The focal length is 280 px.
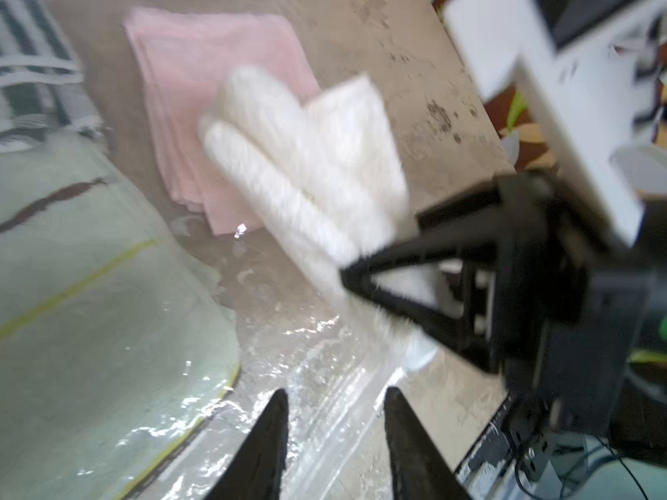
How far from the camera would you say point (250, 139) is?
0.387ft

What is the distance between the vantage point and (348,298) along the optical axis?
5.88 inches

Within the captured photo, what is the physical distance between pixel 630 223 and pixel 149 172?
0.281 metres

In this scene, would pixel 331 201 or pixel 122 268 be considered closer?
pixel 331 201

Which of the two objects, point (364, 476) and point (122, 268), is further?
point (364, 476)

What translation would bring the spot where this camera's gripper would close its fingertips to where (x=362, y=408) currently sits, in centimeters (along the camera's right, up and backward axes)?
(2.4, -8.9, -16.6)

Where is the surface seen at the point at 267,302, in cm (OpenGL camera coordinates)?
(-5.7, -4.2, -24.6)

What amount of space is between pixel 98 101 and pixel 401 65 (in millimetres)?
406

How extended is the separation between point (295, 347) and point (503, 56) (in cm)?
22.9

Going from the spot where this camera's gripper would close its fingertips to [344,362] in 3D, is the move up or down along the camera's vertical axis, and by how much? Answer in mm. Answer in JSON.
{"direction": "down", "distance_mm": 50}

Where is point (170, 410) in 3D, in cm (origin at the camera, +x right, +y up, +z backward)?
(-10.2, -9.4, -17.9)

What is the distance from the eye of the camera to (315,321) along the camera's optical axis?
0.263 meters

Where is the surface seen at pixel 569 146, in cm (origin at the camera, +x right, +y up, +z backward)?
(7.4, 3.0, -8.5)

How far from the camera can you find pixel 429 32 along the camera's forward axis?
521mm

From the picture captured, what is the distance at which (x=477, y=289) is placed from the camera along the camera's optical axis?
0.111m

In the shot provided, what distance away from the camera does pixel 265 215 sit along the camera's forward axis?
4.97 inches

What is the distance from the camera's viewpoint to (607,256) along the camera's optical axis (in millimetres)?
75

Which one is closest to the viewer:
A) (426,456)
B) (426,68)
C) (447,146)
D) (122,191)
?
(426,456)

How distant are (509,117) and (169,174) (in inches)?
25.61

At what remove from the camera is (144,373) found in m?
0.173

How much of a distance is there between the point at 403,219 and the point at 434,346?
6.6 centimetres

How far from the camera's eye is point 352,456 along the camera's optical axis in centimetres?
24.7

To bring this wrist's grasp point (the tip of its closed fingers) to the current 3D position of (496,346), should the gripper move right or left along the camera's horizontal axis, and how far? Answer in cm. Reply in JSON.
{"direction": "right", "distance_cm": 6.0}

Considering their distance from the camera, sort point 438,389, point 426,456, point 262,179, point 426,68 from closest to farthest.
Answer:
1. point 426,456
2. point 262,179
3. point 438,389
4. point 426,68

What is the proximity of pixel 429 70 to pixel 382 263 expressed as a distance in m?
0.489

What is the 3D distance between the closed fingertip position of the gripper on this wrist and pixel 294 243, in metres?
0.067

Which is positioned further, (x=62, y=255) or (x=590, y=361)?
(x=62, y=255)
